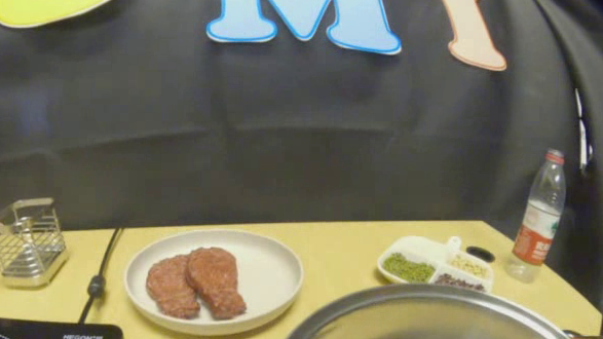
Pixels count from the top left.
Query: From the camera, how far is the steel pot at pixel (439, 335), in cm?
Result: 25.7 cm
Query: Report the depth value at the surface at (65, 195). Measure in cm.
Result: 49.6 cm
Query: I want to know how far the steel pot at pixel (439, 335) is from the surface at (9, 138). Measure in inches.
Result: 29.1 in
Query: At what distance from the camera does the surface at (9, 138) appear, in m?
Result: 0.438 m
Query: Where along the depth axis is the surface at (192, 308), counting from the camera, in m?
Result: 0.294 m
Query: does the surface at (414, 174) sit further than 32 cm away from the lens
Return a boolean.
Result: true
